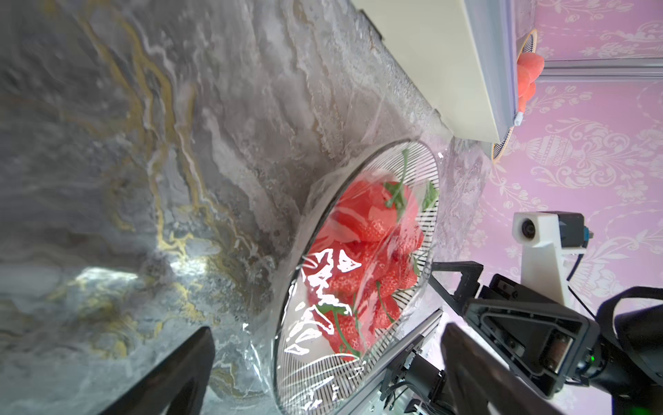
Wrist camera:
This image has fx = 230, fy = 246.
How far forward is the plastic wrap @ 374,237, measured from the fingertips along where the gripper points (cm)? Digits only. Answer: 6.2
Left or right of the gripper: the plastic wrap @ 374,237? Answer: right
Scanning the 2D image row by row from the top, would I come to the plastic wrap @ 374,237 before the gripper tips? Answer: yes
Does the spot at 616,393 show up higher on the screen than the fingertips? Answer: no
